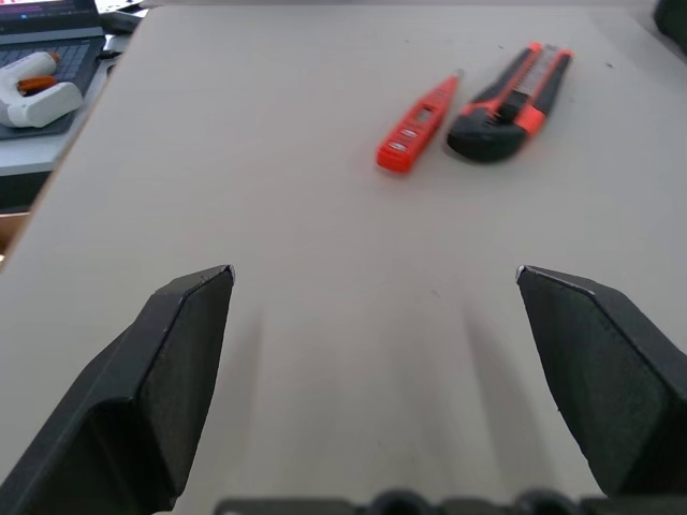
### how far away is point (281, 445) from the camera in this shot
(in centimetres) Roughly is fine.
Somewhere near 12 cm.

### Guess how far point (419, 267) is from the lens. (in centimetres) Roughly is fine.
That's 16 cm.

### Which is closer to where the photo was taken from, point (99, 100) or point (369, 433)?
Pretty sure it's point (369, 433).

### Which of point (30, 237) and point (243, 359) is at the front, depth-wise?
That's point (243, 359).

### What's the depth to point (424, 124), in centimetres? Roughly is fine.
Roughly 20 cm.

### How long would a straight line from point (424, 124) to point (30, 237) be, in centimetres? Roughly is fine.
Best guess: 18 cm.

